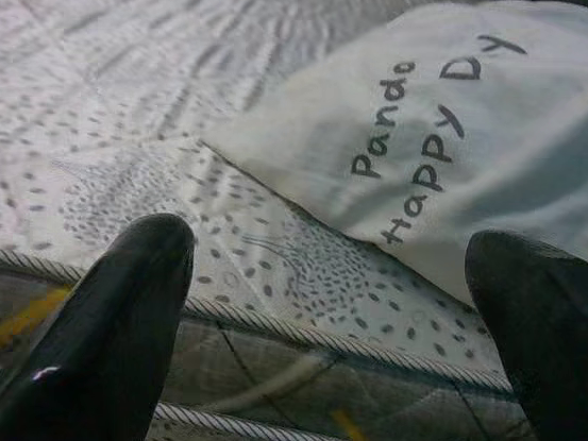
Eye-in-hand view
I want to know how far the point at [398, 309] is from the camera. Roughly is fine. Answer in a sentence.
The photo places the point at [398, 309] at a depth of 0.28 m.
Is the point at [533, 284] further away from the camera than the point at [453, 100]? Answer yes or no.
No.
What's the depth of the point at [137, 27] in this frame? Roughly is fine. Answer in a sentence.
The z-distance from the camera to the point at [137, 27] is 0.53 m.
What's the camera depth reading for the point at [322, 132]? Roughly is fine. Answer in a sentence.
The distance from the camera to the point at [322, 132] is 0.30 m.
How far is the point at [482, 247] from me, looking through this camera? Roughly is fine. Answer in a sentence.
Measured from the camera, the point at [482, 247] is 0.10 m away.
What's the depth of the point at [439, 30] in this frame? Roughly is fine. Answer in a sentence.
Measured from the camera, the point at [439, 30] is 0.30 m away.
